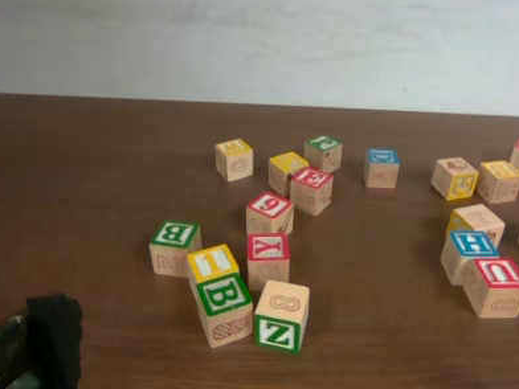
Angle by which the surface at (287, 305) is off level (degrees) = 1
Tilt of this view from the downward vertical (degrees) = 55
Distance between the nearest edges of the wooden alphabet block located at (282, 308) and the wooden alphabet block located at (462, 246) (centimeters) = 12.2
